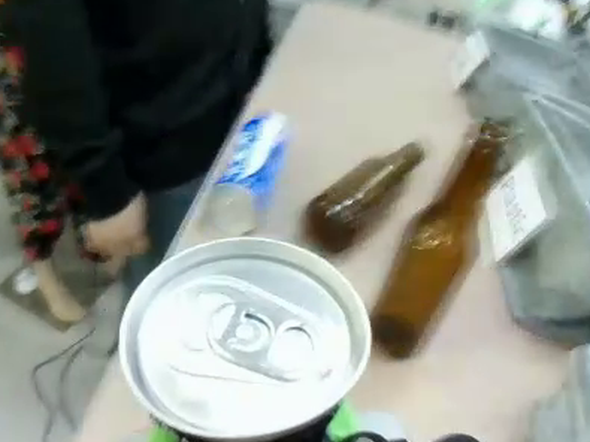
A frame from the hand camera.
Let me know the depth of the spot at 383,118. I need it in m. 0.701 m
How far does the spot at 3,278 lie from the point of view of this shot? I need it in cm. 148.3 cm
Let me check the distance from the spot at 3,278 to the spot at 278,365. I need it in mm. 1643 mm
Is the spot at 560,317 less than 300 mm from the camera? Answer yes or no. no
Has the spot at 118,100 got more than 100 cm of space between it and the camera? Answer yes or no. no
